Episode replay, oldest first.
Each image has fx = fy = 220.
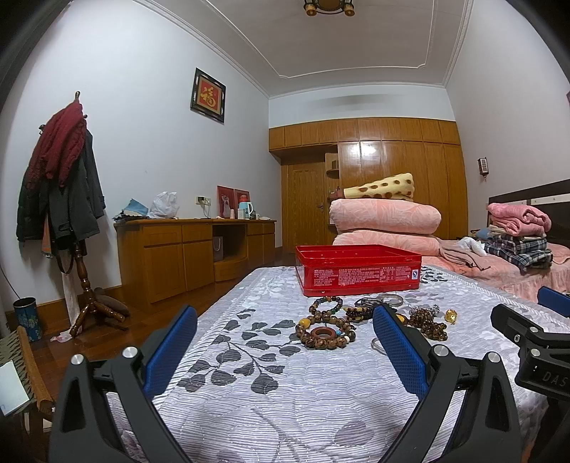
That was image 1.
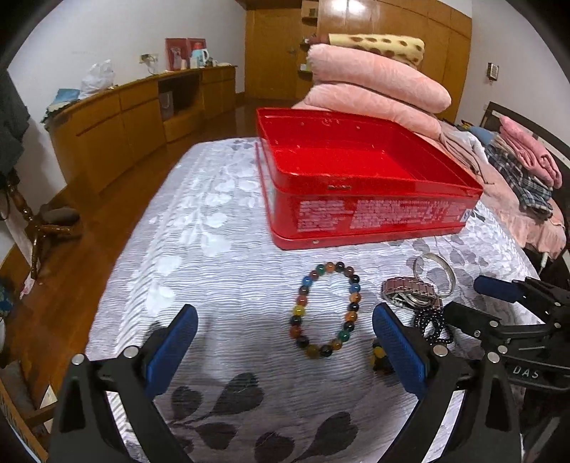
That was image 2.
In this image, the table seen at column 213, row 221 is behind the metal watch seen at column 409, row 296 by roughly 5.7 centimetres.
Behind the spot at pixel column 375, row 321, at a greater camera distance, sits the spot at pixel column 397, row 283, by 4.4 centimetres.
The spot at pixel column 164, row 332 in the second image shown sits 7.7 centimetres from the camera.
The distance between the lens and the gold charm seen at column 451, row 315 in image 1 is 22.4 centimetres.
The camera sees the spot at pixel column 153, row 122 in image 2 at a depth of 121.9 centimetres.
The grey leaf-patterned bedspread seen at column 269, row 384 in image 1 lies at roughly 14.7 centimetres from the camera.
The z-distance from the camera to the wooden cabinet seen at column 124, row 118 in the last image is 95.4 centimetres.
